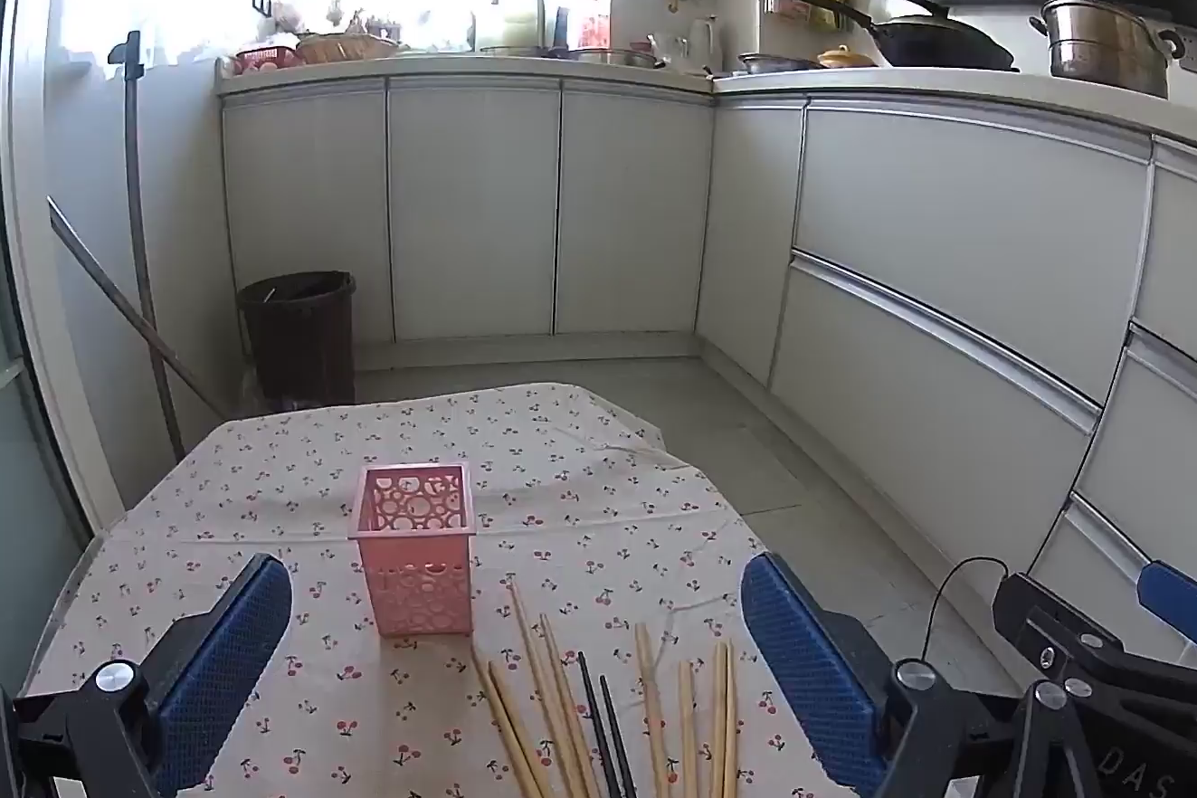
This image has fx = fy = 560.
Width-wise, the pink perforated basket comes in at 6.9 cm.
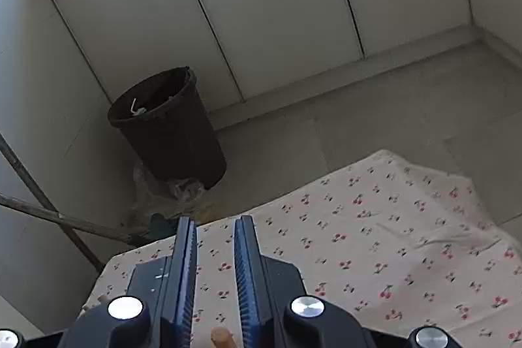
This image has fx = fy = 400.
Width-wise, the dark bin comes in at 21.2 cm.
